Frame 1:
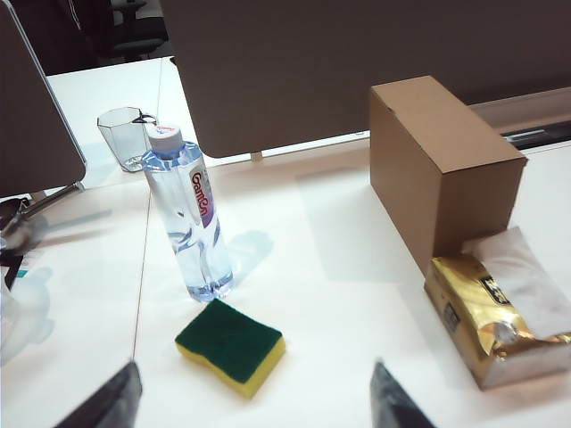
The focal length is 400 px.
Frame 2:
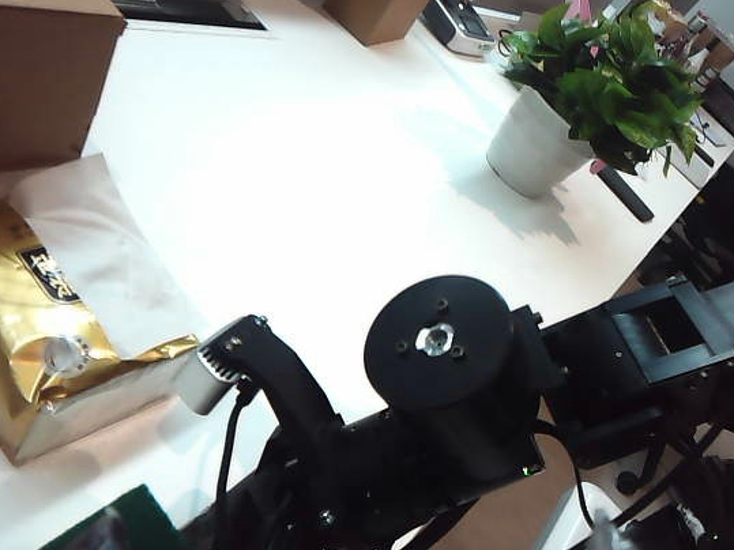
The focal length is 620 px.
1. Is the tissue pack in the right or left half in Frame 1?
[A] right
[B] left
[A]
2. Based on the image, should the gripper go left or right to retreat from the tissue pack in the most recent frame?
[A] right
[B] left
[A]
